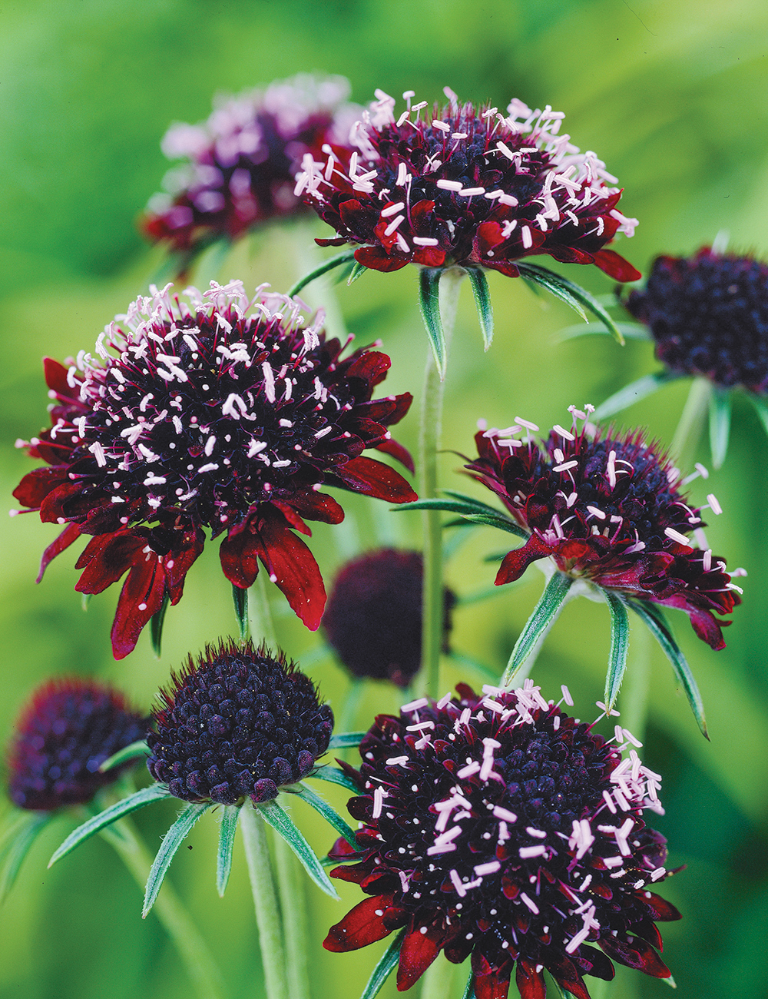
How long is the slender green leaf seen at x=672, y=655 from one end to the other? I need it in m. 0.021 meters.
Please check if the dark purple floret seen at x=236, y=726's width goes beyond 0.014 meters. Yep.
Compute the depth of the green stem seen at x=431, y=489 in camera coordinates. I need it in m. 0.198 meters.
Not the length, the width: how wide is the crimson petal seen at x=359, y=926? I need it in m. 0.005 meters.
